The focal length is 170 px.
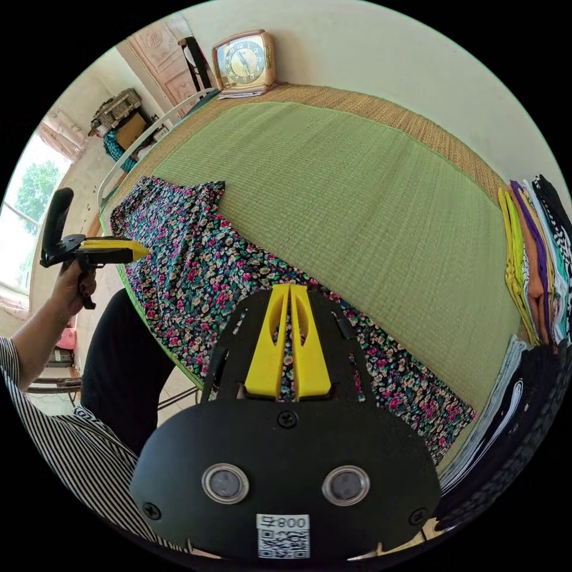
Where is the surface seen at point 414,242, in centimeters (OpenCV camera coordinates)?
(22.6, -8.8, 24.5)

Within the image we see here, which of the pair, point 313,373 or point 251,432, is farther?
point 313,373

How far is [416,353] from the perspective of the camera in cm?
21.6

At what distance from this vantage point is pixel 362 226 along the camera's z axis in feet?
0.872

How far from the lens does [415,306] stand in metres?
0.229

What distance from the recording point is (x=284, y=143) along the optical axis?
31.4 cm

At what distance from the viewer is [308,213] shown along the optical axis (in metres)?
0.285

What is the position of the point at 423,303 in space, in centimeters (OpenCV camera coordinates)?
(22.4, 2.0, 22.7)

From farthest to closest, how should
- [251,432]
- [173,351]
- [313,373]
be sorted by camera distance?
[173,351] → [313,373] → [251,432]

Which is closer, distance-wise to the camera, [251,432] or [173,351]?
[251,432]

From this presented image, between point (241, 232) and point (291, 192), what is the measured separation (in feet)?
0.409

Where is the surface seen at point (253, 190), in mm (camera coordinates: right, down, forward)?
(-73, -210, 310)

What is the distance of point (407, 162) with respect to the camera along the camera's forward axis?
0.265 metres

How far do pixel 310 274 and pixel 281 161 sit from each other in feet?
0.884

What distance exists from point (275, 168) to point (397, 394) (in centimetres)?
47.8

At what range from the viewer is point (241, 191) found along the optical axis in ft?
1.028

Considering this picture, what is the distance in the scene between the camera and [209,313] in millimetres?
267

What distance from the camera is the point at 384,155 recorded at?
0.276 metres

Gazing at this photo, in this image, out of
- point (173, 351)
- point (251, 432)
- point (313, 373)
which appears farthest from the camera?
point (173, 351)

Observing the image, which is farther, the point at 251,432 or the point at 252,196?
the point at 252,196

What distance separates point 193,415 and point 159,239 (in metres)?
0.402

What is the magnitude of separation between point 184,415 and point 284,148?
18.43 inches

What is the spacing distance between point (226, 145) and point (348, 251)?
0.443 metres
